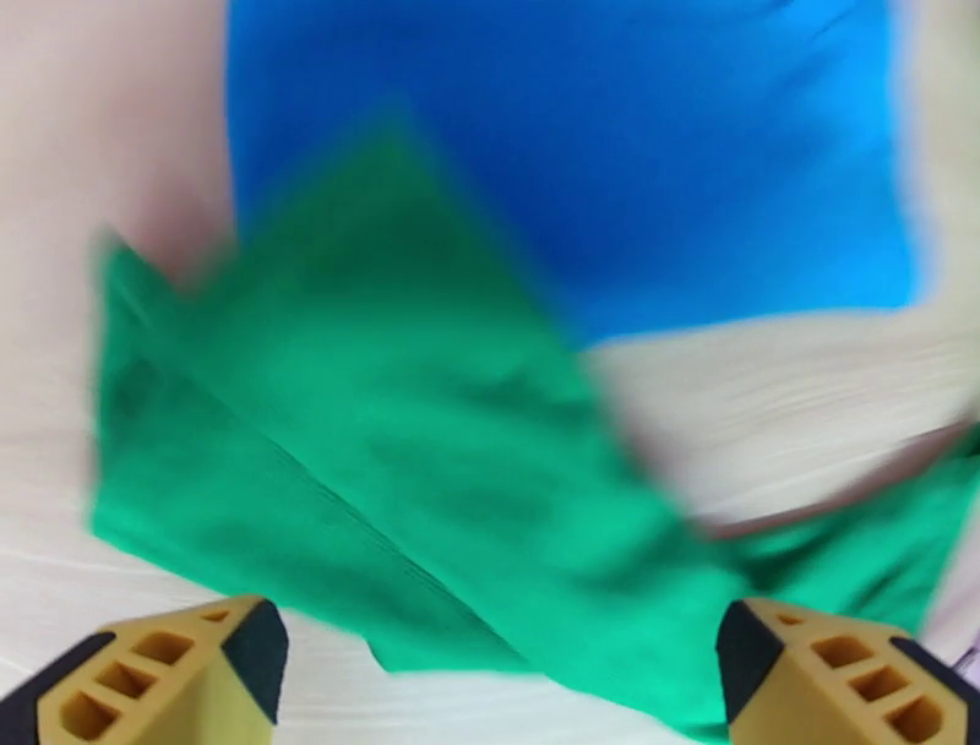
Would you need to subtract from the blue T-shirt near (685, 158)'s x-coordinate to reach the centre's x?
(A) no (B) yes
B
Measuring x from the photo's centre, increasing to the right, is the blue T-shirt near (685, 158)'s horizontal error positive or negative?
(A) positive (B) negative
A
